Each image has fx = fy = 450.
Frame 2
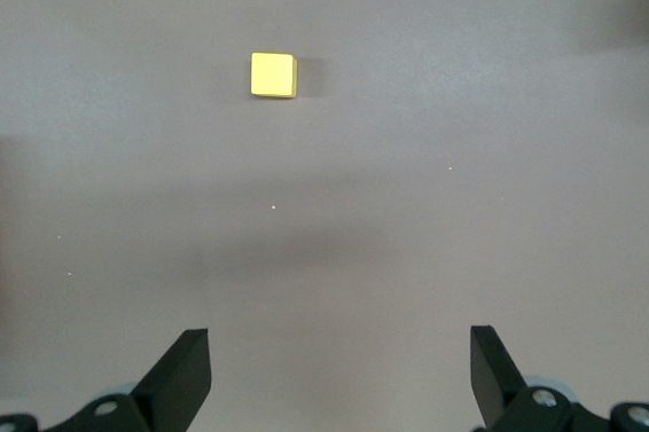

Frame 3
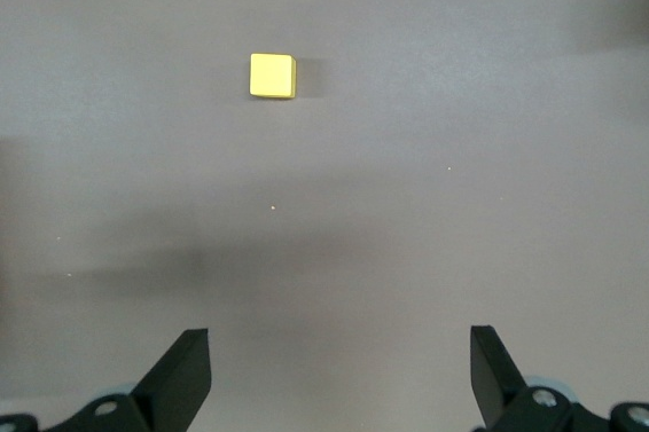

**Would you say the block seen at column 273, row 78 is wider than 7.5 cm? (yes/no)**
No.

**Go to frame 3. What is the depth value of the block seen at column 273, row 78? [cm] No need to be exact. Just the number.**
54

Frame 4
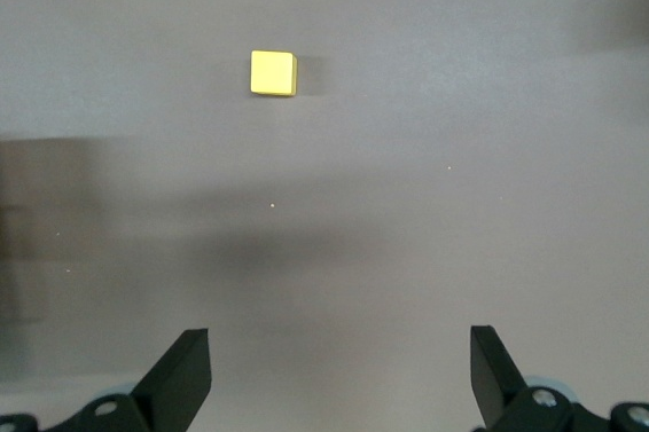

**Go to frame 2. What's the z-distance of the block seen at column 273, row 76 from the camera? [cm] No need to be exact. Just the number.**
54

